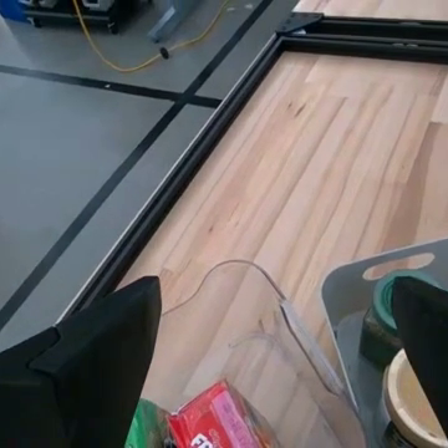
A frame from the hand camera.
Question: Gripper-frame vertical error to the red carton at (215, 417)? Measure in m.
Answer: down: 0.120 meters

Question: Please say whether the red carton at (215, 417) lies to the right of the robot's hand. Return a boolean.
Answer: false

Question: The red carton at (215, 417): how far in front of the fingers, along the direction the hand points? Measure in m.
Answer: 0.077 meters

